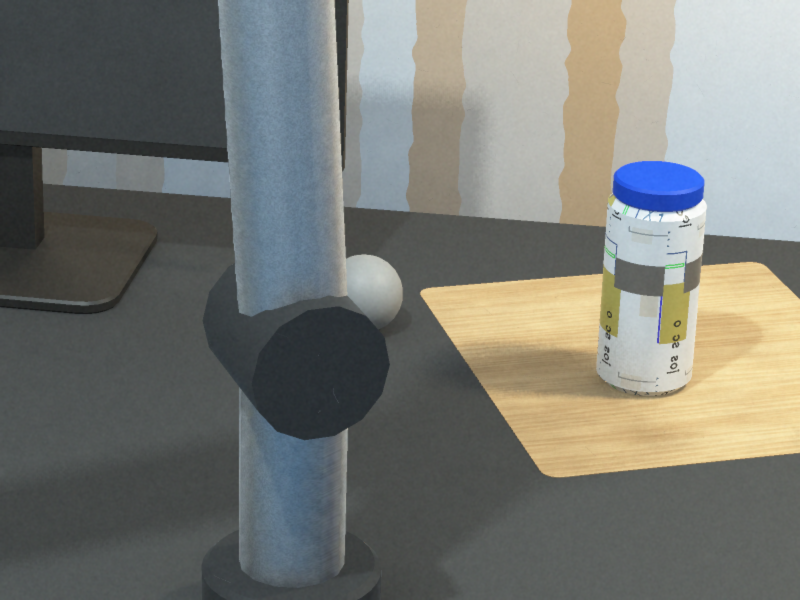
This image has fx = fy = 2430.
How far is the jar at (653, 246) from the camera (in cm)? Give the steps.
Physical span ≈ 16.2 cm
Edges: (643, 395), (660, 161)
Span in the image = sqrt((660 - 643)^2 + (395 - 161)^2) = 235 px
Depth = focal length * physical span / span in the image = 2430 * 16.2 / 235 = 167.5 cm
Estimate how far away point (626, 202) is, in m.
1.644
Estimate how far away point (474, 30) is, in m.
2.143
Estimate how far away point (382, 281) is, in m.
1.750
